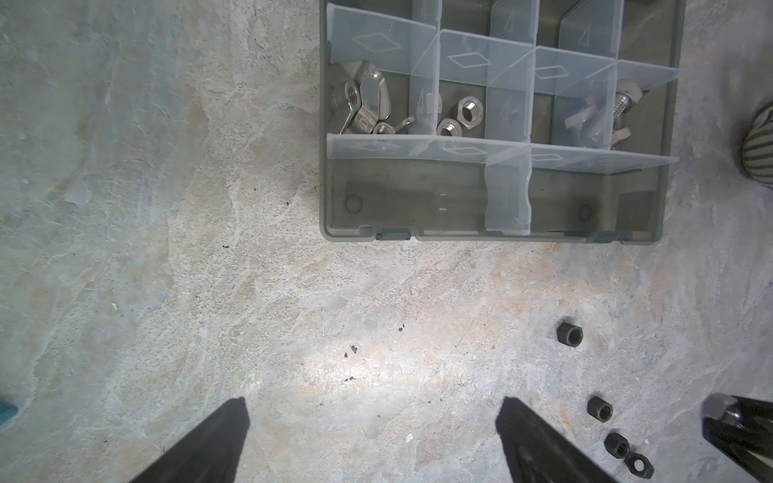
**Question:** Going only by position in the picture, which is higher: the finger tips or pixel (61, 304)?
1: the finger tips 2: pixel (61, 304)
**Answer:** 2

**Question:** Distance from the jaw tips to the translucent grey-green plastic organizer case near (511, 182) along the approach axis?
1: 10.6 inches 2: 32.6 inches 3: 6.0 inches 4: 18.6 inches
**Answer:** 3

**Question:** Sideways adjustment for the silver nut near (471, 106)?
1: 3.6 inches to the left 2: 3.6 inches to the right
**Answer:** 2

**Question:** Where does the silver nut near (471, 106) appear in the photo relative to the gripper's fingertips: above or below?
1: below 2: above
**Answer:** 2

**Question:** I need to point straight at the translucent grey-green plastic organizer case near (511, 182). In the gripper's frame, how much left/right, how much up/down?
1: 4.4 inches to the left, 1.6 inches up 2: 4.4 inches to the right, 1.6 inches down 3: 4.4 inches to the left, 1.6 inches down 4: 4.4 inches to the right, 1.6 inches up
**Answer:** 4

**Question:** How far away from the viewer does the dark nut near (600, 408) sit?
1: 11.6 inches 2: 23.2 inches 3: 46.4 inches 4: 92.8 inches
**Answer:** 1

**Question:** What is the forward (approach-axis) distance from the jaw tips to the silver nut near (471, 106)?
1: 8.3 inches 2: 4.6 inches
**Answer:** 1

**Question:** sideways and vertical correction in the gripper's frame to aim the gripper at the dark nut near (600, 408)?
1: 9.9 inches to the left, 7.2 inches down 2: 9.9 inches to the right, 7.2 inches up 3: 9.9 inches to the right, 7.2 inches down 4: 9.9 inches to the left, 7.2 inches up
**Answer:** 3

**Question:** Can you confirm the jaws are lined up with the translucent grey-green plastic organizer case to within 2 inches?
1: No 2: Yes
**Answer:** 1

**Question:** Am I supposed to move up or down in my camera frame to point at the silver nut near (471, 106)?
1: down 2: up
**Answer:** 2

